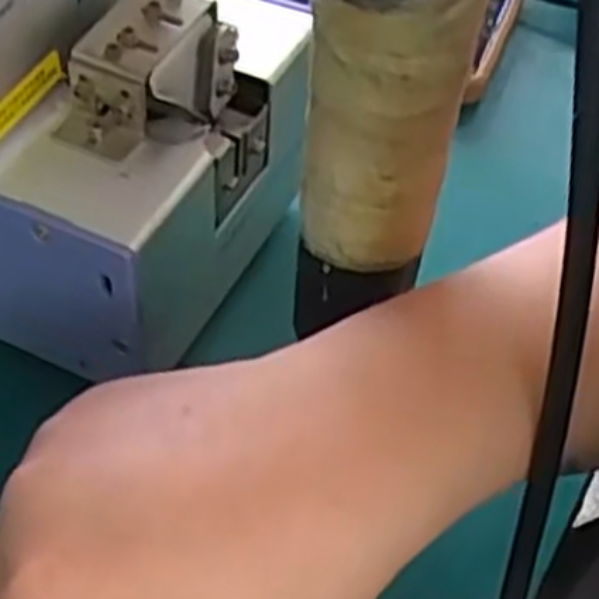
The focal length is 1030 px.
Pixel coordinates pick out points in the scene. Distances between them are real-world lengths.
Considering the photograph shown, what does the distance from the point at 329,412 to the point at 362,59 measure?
82mm

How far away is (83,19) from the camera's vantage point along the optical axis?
0.32 meters

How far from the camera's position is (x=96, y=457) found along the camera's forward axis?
21.9 centimetres

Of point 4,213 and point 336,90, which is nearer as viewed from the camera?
point 336,90

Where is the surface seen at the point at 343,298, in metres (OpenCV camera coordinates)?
(0.012, 0.000, 0.289)

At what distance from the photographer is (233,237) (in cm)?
36.2

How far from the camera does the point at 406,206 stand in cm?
26.9

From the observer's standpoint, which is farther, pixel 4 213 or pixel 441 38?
pixel 4 213

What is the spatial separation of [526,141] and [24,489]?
0.993 ft

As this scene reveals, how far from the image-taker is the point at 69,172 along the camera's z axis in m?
0.30

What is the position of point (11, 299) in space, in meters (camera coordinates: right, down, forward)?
(-0.095, 0.000, 0.333)

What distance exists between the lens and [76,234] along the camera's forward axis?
0.29 metres

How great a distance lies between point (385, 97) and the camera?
24.7 centimetres

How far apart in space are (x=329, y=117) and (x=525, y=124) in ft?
0.73

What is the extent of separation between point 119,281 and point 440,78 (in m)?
0.11

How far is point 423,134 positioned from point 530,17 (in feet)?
0.86

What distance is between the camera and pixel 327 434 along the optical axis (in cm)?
21.6

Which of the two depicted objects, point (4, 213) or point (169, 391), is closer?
point (169, 391)

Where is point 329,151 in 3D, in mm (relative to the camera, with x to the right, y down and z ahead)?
(7, -37, 262)

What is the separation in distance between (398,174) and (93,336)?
0.12 m

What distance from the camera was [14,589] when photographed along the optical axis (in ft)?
0.69
